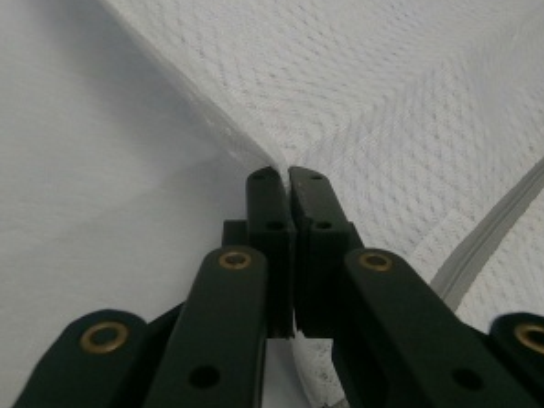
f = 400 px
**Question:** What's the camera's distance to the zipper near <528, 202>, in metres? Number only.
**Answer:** 0.21

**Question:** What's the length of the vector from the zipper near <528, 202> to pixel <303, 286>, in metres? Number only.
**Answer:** 0.17

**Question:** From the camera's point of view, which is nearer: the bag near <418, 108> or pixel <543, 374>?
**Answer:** pixel <543, 374>

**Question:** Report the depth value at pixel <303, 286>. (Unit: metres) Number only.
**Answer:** 0.09

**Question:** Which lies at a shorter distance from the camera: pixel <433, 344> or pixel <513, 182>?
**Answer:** pixel <433, 344>

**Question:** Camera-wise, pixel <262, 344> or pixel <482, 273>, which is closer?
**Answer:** pixel <262, 344>

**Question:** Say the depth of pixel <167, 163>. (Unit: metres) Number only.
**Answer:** 0.14

